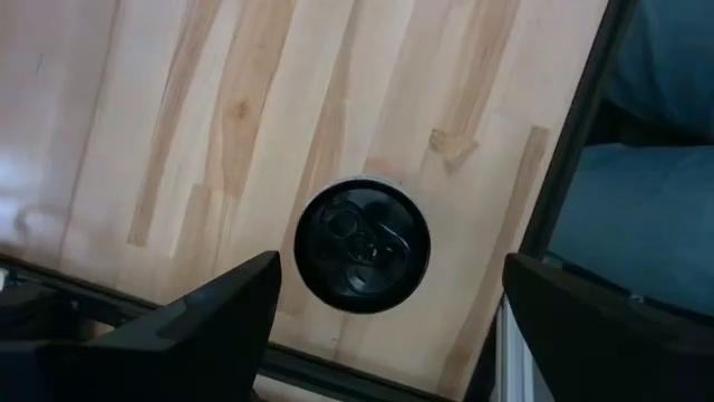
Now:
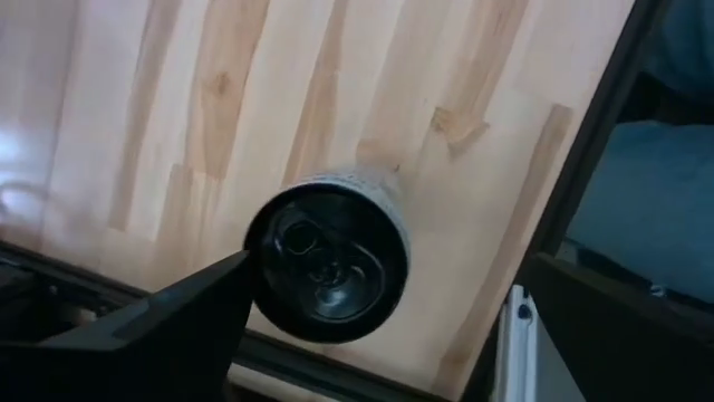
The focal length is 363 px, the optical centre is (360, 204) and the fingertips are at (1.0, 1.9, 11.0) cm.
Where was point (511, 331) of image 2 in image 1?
[508, 328]
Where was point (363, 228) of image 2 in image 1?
[394, 217]
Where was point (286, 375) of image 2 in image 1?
[299, 381]
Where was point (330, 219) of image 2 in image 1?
[368, 210]
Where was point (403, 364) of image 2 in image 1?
[409, 368]
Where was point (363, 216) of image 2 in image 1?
[395, 207]
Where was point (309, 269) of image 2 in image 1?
[349, 250]
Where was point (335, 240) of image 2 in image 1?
[371, 226]
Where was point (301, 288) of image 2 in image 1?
[345, 267]
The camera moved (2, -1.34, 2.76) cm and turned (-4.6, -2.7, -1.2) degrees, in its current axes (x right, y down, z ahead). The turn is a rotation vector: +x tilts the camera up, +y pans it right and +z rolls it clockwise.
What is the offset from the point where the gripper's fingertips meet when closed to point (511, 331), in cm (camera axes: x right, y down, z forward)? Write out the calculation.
Same point in image 1: (508, 328)
Lens distortion: small
With the camera's turn undone = (508, 328) rotated by (4.6, 2.7, 1.2) degrees = (522, 302)
Shift in y = 302 - 331 = -29 px
Pixels from centre = 302 - 204 = 98 px
Depth = (focal length * move down - pixels from centre * move ahead) / shift = (363 * (-1.34) - 98 * 2.76) / (-29) = (-486.42 - 270.48) / (-29) = -756.9 / (-29) = 26.1 cm
Right of the camera ~ 11.0 cm
Down from the camera ~ 9.2 cm
Offset = (right, down, depth) - fingertips = (11.0, 9.2, 26.1) - (1.0, 1.9, 11.0) = (10.0, 7.3, 15.1) cm
Would the fingertips close on that exact spot? no
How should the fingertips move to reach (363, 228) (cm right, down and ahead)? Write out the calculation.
Same point in image 1: (394, 217)
Lens distortion: small
With the camera's turn undone = (394, 217) rotated by (4.6, 2.7, 1.2) degrees = (411, 189)
Shift in x = 411 - 363 = 48 px
Pixels from centre = 411 - 360 = 51 px
Depth = (focal length * move right - pixels from centre * move ahead) / shift = (363 * 2 - 51 * 2.76) / 48 = (726 - 140.76) / 48 = 585.24 / 48 = 12.2 cm
Right of the camera = (x - centre x) * depth / focal length = (363 - 360) * 12.2 / 363 = 0.1 cm
Down from the camera = (y - centre y) * depth / focal length = (228 - 204) * 12.2 / 363 = 0.8 cm
Offset = (right, down, depth) - fingertips = (0.1, 0.8, 12.2) - (1.0, 1.9, 11.0) = (-0.9, -1.1, 1.2) cm
Would the fingertips close on that exact spot? no
